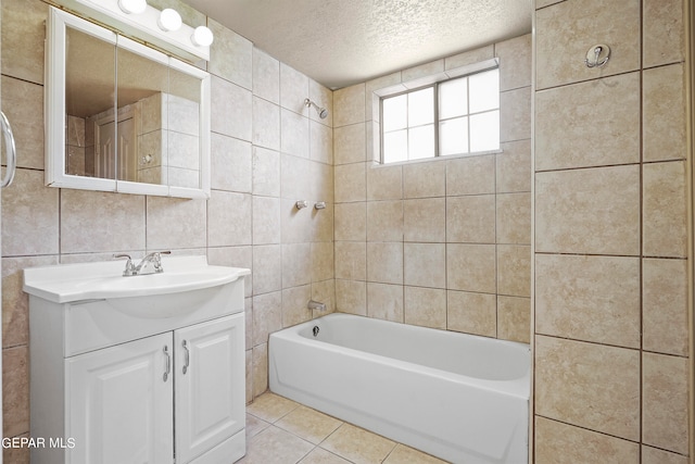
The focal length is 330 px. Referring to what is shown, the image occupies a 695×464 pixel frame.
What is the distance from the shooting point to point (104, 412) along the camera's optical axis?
1177mm

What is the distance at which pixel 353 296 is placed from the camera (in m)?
2.87

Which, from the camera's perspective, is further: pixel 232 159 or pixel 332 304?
pixel 332 304

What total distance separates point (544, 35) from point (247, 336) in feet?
7.27

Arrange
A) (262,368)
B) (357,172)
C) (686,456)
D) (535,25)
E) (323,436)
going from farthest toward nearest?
(357,172), (262,368), (323,436), (535,25), (686,456)

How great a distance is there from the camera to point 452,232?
7.80 ft

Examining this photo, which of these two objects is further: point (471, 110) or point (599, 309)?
point (471, 110)

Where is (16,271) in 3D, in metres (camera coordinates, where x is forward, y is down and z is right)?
(1.29, 0.15, -1.28)

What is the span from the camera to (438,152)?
2605 mm

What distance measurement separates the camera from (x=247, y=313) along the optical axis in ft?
7.21

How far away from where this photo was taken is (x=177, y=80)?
1.79m

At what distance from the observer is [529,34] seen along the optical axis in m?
2.12

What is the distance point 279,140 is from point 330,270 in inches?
46.1

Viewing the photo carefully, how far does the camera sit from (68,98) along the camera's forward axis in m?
1.40

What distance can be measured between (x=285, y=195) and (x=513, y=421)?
6.32ft

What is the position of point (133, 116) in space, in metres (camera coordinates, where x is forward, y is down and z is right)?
(1.60, -0.55, -1.03)

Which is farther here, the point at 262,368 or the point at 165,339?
the point at 262,368

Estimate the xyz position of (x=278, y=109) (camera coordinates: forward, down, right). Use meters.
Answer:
(2.43, -0.89, -0.50)

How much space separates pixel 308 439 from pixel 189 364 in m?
0.82

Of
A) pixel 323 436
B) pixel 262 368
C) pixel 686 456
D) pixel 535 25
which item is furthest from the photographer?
pixel 262 368

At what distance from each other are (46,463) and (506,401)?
182cm

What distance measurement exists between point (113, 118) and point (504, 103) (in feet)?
7.33

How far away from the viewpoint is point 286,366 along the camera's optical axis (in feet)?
7.41
